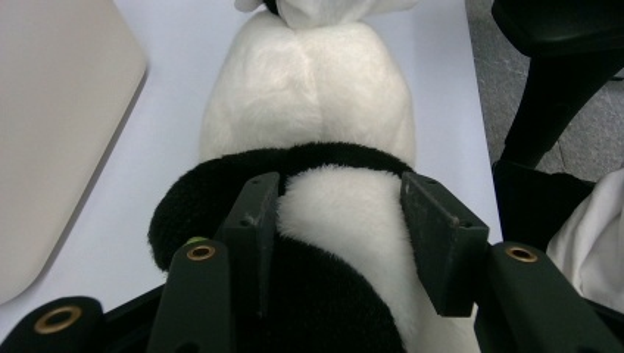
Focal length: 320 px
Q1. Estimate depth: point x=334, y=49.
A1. 0.132 m.

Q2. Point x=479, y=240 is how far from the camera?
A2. 0.069 m.

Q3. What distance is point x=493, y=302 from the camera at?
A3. 0.064 m.

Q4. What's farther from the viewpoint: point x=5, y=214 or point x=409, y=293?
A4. Point x=5, y=214.

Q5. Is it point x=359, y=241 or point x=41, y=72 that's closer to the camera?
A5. Point x=359, y=241.

